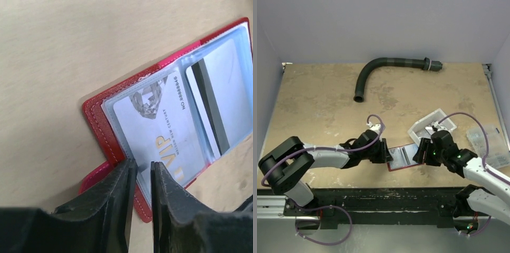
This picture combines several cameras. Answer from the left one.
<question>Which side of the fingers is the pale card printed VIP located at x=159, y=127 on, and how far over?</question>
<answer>Right: 1.2 cm</answer>
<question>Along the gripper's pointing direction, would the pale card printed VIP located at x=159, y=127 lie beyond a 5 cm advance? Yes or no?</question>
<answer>No</answer>
